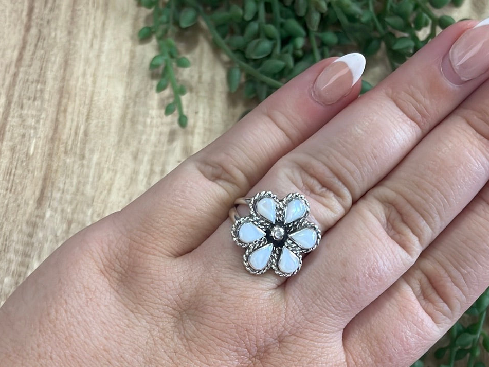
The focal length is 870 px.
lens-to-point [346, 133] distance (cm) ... 22.1
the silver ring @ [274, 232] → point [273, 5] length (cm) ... 8.0
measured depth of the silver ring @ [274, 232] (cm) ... 20.9
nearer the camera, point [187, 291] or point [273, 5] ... point [187, 291]
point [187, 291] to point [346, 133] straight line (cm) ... 5.7
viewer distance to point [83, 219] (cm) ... 25.9
